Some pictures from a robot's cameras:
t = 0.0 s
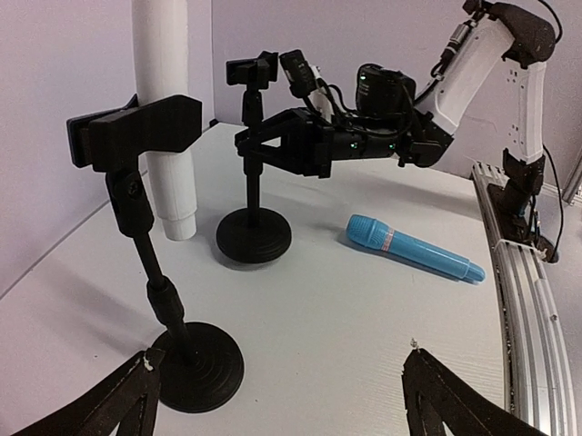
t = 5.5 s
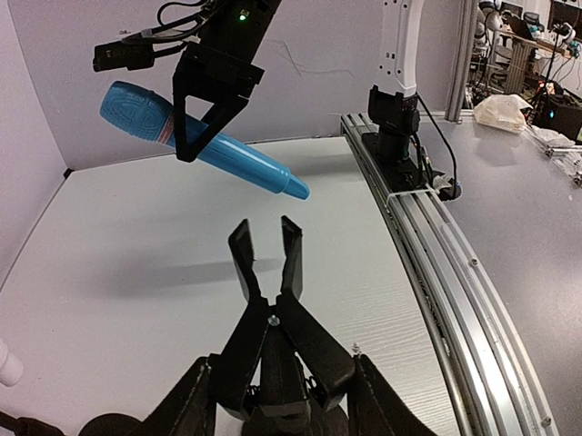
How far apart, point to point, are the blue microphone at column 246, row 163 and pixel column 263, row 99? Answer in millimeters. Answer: Somewhere around 436 mm.
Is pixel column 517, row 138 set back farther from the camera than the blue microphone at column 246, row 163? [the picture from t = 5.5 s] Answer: yes
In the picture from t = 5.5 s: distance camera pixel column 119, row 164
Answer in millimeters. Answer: The camera is 684 mm from pixel column 119, row 164.
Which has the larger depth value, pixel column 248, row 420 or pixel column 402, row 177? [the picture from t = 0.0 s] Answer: It's pixel column 402, row 177.
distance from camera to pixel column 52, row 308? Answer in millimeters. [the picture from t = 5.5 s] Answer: 380 mm or so.
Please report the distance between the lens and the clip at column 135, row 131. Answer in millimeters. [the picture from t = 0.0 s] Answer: Depth: 149 mm.
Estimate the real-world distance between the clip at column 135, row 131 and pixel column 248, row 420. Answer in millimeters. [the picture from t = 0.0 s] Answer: They're about 282 mm apart.
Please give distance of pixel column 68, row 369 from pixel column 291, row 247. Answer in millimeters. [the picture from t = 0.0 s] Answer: I get 360 mm.
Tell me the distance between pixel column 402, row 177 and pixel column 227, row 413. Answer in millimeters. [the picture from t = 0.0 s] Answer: Around 578 mm, point to point.
